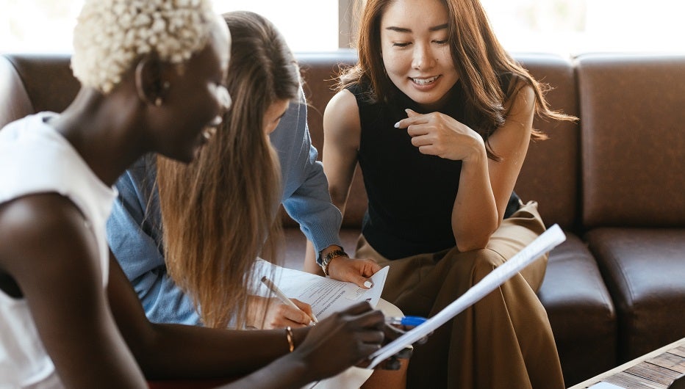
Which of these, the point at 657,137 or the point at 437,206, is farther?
the point at 657,137

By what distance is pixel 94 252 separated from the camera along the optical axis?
0.86 meters

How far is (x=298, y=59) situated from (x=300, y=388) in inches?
65.2

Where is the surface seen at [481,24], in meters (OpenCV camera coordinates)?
(0.35, -0.43, 1.95)

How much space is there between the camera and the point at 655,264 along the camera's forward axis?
2174mm

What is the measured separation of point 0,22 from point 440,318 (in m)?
2.55

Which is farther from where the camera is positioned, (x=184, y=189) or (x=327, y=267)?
(x=327, y=267)

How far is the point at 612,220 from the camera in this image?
2.53 metres

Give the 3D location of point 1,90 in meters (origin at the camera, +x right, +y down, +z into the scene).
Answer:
(-0.96, -0.29, 2.17)

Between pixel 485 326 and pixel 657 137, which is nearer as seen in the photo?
pixel 485 326

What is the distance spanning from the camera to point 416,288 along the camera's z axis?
1.83 metres

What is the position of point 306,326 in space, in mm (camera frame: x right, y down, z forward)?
(-65, 236, 1378)

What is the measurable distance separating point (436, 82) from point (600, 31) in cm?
136

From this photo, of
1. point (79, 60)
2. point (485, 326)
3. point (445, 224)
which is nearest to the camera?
point (79, 60)

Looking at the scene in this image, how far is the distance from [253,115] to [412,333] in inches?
16.9

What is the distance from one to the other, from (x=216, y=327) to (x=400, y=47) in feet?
2.89

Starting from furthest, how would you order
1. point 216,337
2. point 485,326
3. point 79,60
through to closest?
point 485,326 > point 216,337 > point 79,60

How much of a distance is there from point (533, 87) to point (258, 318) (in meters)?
1.01

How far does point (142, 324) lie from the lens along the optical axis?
1171 mm

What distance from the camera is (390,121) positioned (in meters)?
2.04

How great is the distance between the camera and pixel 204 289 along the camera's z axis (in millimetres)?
1297

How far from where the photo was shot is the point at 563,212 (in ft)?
8.33

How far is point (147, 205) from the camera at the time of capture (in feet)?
4.45
